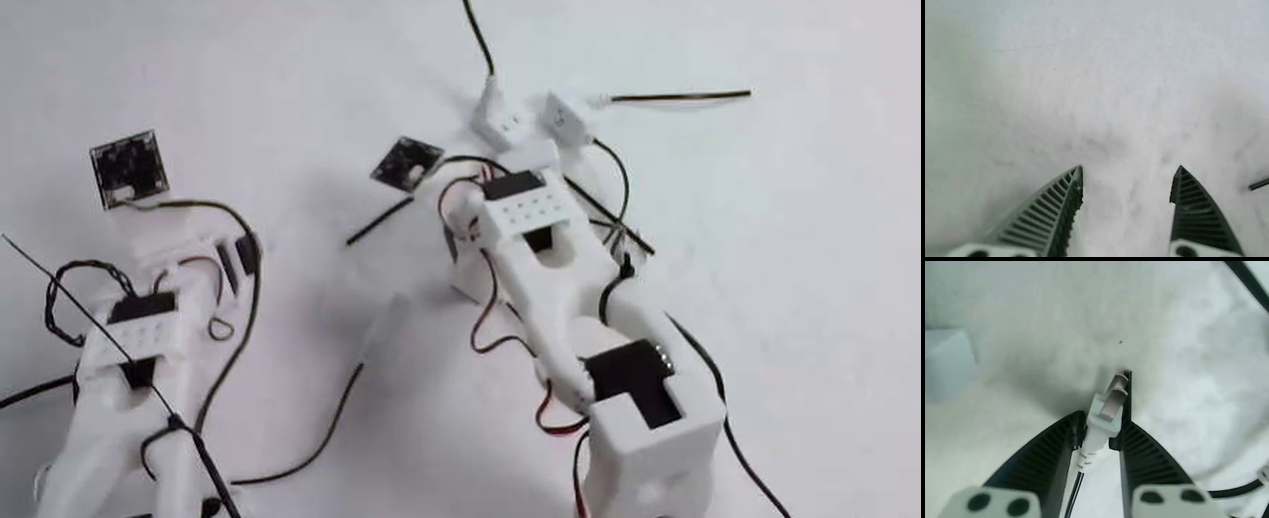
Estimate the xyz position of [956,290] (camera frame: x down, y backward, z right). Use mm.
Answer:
(-42, -107, -60)

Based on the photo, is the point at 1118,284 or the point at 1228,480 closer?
the point at 1118,284

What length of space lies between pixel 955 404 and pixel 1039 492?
0.073 meters

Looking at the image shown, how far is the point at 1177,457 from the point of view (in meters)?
0.144

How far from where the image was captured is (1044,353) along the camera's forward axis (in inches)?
4.67

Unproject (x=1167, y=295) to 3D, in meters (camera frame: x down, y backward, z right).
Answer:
(-0.041, -0.112, 0.033)

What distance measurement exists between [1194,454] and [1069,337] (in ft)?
0.322

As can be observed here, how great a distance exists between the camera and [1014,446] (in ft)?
0.447

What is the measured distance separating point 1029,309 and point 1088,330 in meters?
0.028

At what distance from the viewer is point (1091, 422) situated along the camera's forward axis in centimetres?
11.5

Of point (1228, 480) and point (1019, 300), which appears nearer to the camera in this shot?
point (1019, 300)

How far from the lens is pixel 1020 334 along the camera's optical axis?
0.377 ft

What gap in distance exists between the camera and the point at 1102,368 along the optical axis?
0.402 ft

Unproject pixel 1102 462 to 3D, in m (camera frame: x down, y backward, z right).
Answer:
(0.045, -0.143, 0.005)

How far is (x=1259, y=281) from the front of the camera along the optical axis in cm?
11.0

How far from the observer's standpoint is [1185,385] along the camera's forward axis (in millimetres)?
128

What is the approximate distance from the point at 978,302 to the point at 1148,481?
0.338 feet

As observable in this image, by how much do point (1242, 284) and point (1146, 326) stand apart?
46mm

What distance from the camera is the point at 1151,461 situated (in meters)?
0.097

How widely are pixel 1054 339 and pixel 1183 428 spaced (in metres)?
0.085
